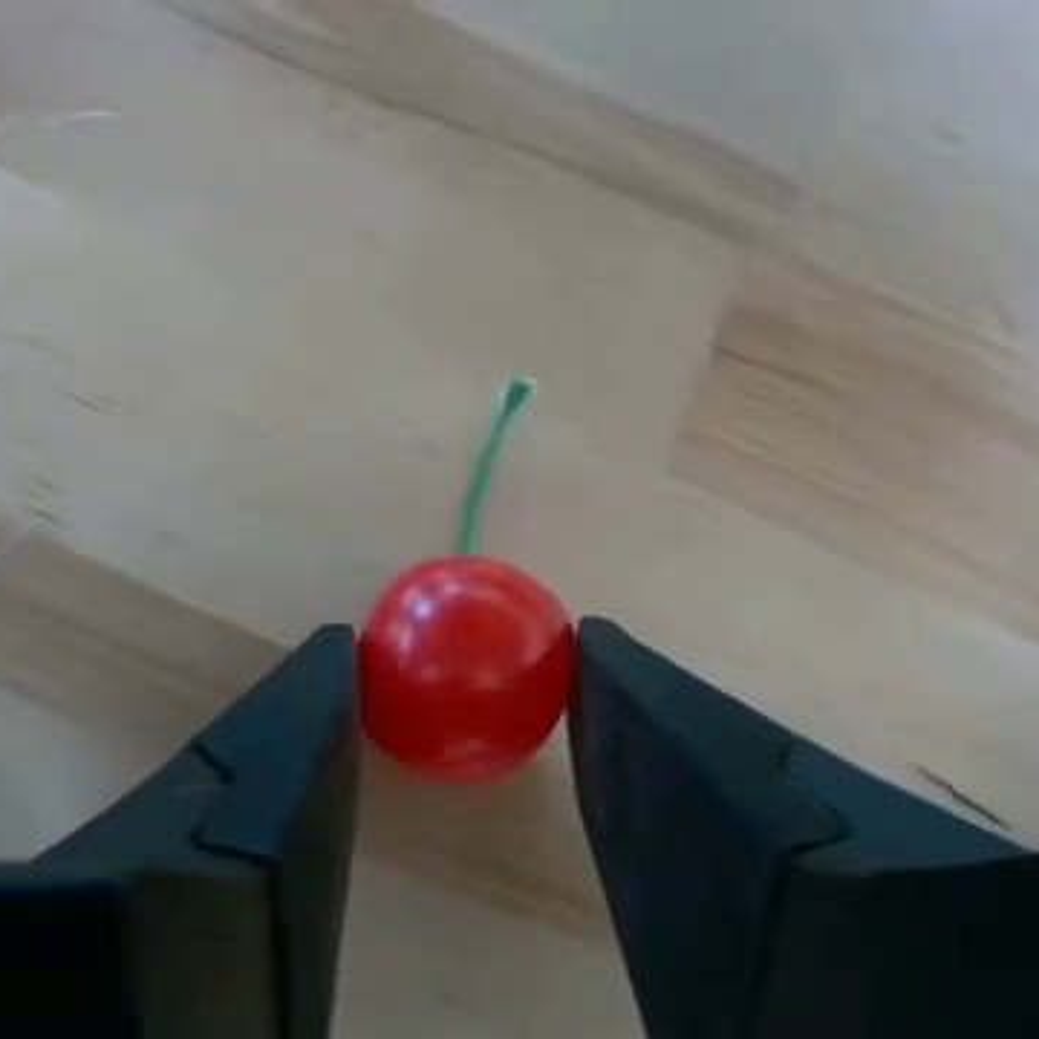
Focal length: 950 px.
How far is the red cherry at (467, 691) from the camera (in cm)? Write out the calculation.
Actual size: about 2.4 cm
Edge pixels: (467, 558), (467, 780)
Apparent size = 780 - 558 = 222 px
Depth = focal length * actual size / apparent size = 950 * 2.4 / 222 = 10.3 cm
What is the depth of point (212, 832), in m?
0.062
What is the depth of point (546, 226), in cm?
13.8
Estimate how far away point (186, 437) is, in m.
0.123
